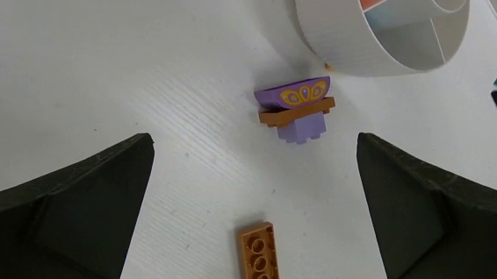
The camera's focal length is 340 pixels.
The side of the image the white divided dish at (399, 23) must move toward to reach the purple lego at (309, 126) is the left.
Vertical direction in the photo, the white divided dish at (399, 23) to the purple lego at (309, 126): down.
